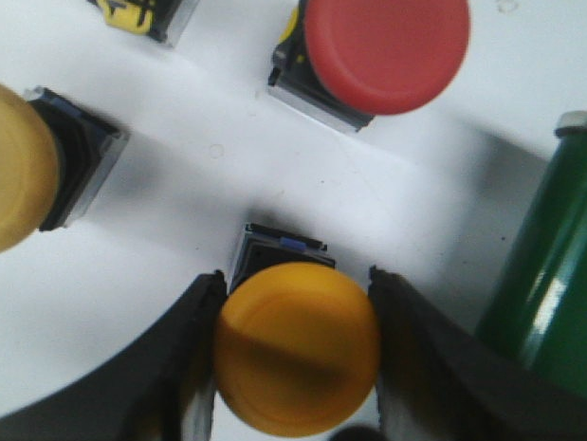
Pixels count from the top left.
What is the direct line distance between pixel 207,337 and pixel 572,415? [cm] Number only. 6.1
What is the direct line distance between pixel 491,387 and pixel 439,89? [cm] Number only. 7.0
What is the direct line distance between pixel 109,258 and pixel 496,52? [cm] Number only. 17.3
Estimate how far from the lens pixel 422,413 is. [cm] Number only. 7.8
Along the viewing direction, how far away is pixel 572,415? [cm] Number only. 5.7
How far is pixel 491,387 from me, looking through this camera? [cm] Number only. 6.5
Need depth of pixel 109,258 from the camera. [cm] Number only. 17.6
